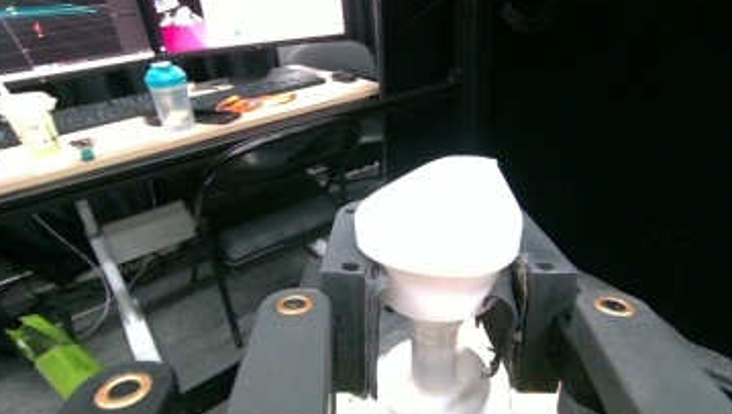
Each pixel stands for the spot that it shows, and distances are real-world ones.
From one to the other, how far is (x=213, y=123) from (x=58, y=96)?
592 mm

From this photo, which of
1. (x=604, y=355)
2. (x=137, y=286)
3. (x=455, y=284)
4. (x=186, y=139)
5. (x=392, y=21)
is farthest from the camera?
(x=137, y=286)

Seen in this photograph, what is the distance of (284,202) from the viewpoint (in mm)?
1363

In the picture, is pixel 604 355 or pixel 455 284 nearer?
pixel 604 355

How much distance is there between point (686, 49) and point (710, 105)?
0.426ft

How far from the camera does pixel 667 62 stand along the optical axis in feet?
3.125

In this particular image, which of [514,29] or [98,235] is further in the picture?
[98,235]

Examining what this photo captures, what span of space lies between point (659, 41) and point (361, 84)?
78.5 cm

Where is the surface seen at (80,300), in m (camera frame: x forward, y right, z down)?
(1.732, -1.086, 0.359)

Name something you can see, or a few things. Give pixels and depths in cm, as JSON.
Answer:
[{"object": "desk", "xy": [164, 135], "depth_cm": 109.7}, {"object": "folding chair", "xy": [274, 202], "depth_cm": 135.7}]

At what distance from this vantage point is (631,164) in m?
1.099

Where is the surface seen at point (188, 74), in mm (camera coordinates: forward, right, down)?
(1657, -645, -484)

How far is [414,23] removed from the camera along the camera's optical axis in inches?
49.99

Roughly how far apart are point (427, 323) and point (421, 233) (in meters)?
0.022

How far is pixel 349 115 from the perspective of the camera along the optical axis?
1.149m

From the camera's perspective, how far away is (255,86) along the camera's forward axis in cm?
136.9

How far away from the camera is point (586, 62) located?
3.646 feet

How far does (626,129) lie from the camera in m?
1.079
